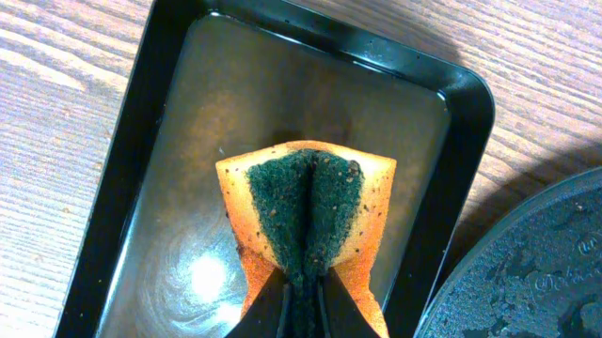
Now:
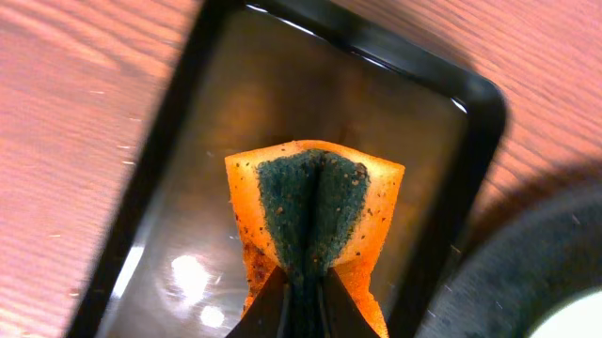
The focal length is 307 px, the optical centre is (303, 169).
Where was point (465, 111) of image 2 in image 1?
[450, 105]
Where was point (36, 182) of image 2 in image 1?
[14, 209]
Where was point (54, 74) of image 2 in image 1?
[21, 99]
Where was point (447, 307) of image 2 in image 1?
[443, 306]
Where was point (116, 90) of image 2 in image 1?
[85, 110]
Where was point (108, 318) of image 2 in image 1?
out of view
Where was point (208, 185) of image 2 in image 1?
[186, 199]
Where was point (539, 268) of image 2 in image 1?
[541, 260]
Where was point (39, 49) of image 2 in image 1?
[3, 75]
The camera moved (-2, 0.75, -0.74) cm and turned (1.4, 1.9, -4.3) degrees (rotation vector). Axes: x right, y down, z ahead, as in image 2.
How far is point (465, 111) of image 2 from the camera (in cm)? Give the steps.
In image 1: (450, 105)
Lens distortion: small
Corrected for the turn = (450, 105) rotated by (-1.4, -1.9, 4.3) degrees = (441, 124)
Parallax in x = 441 - 465 = -24 px
Pixels from centre = 441 - 303 = 138 px
Depth = (focal length × move right - pixels from centre × move ahead) / parallax = (307 × (-2) - 138 × (-0.74)) / (-24) = (-614 - (-102.12)) / (-24) = -511.88 / (-24) = 21.3 cm
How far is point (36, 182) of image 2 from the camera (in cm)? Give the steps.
In image 1: (14, 209)
Lens distortion: small
Corrected for the turn = (14, 209) rotated by (-1.4, -1.9, 4.3) degrees = (-9, 195)
Parallax in x = -9 - 36 = -45 px
Pixels from centre = -9 - 303 = -312 px
Depth = (focal length × move right - pixels from centre × move ahead) / parallax = (307 × (-2) - (-312) × (-0.74)) / (-45) = (-614 - 230.88) / (-45) = -844.88 / (-45) = 18.8 cm
